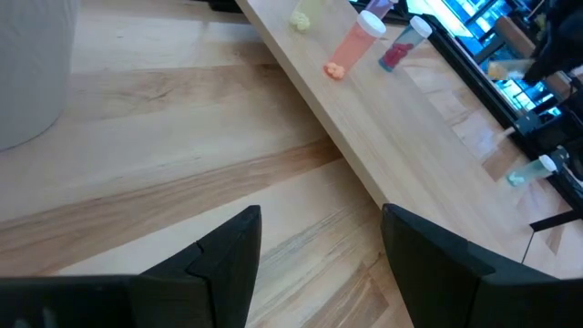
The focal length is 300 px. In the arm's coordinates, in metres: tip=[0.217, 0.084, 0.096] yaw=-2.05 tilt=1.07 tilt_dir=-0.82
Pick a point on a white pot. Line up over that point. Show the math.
White pot: at (37, 21)
Going straight down, the gripper lands at: (221, 285)
Error right in the image ~ -0.122 m
Error up in the image ~ 0.079 m
Image right, in the arm's axes = (cos(yaw), sin(yaw)) = (cos(-2.05), sin(-2.05)) = (-0.461, -0.887)
Image up, in the arm's axes = (-sin(yaw), cos(yaw)) = (0.887, -0.461)
Move = error right * image right + error up * image up = -0.122 * (-0.461, -0.887) + 0.079 * (0.887, -0.461) = (0.126, 0.072) m
Goal = tip + move = (0.217, 0.084) + (0.126, 0.072) = (0.343, 0.156) m
Distance to move = sqrt(0.126**2 + 0.072**2) = 0.145 m
Already lined up (within 0.02 m)? 0.145 >= 0.02, so no
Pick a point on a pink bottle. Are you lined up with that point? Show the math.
Pink bottle: at (369, 28)
Going straight down, the gripper lands at: (221, 285)
Error right in the image ~ 0.065 m
Error up in the image ~ 0.192 m
Image right, in the arm's axes = (cos(yaw), sin(yaw)) = (cos(-2.05), sin(-2.05)) = (-0.461, -0.887)
Image up, in the arm's axes = (-sin(yaw), cos(yaw)) = (0.887, -0.461)
Move = error right * image right + error up * image up = 0.065 * (-0.461, -0.887) + 0.192 * (0.887, -0.461) = (0.140, -0.146) m
Goal = tip + move = (0.217, 0.084) + (0.140, -0.146) = (0.357, -0.062) m
Distance to move = sqrt(0.140**2 + (-0.146)**2) = 0.202 m
Lined up (within 0.02 m)? 0.202 >= 0.02, so no
